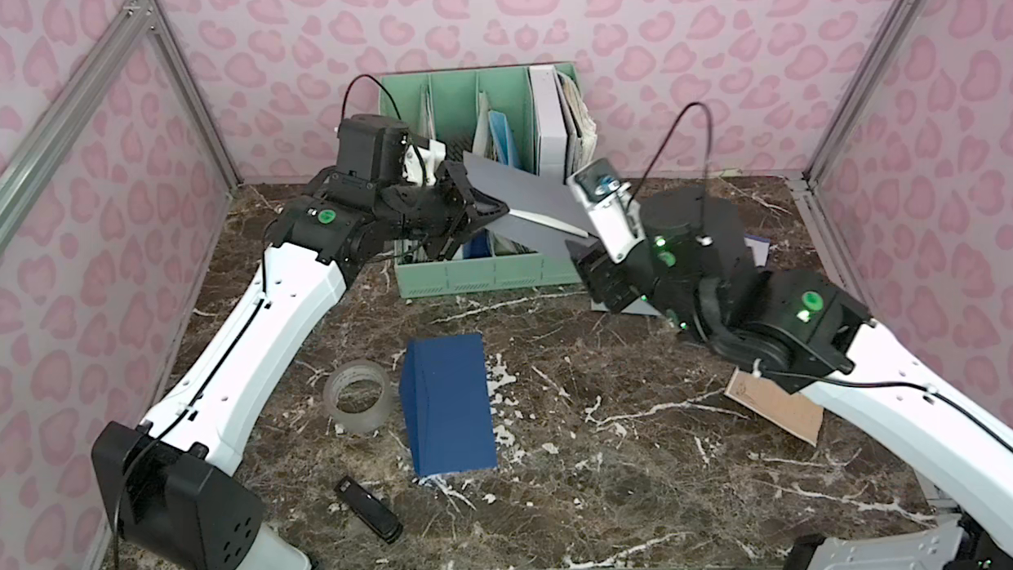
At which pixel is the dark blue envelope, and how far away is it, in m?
(449, 416), 0.920 m
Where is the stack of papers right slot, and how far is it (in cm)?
(579, 122), 94.6 cm
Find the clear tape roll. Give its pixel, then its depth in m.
(355, 369), 0.932 m
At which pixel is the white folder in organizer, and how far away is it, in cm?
(549, 118), 95.0 cm
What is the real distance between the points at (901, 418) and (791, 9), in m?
0.793
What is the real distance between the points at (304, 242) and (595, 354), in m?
0.592
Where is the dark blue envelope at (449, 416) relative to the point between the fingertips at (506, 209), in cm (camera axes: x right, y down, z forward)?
-8.2, 30.5, 18.2
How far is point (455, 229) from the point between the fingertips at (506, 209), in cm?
9.1
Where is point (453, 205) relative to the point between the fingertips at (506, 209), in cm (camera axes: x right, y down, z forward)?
-5.9, -0.2, -8.4
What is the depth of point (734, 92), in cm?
112.9
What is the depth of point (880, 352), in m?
0.433
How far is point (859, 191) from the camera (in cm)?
114.8
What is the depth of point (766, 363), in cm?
43.5
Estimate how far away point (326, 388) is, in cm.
90.5
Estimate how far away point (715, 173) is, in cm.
125.8
